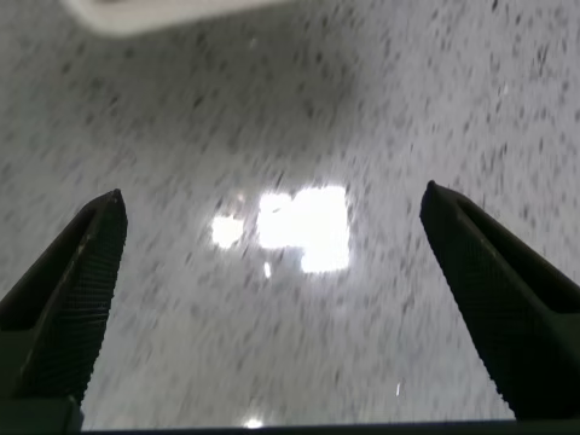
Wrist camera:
**Question:** Distance of the spot at pixel (233, 212) relative to the spot at pixel (405, 198)?
[a] 83 mm
[b] 174 mm
[c] 40 mm
[d] 365 mm
**Answer:** a

**Question:** Distance of the spot at pixel (59, 48) relative to the spot at pixel (202, 359)?
[a] 92 mm
[b] 170 mm
[c] 313 mm
[d] 578 mm
**Answer:** b

**Question:** Distance of the spot at pixel (402, 76) relative to the spot at pixel (239, 303)?
[a] 85 mm
[b] 134 mm
**Answer:** b

**Question:** Can you tell if the spot at pixel (405, 198) is more than 400 mm away from the camera?
[a] No
[b] Yes
**Answer:** a

**Question:** Is the spot at pixel (59, 48) at a shallower depth than the spot at pixel (239, 303)?
[a] No
[b] Yes
**Answer:** b

